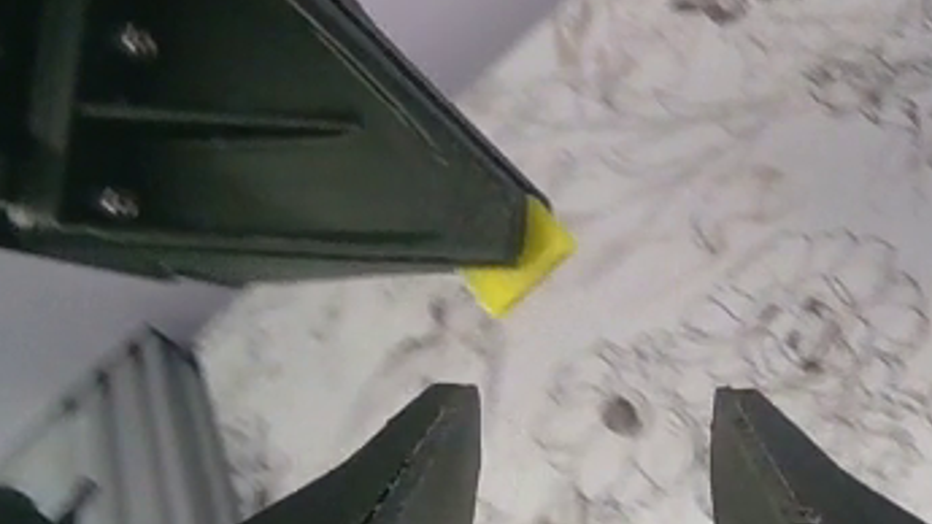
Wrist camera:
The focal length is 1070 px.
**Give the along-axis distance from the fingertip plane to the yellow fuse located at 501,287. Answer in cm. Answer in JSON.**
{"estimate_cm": 3.1}

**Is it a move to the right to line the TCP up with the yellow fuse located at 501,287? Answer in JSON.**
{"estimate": false}

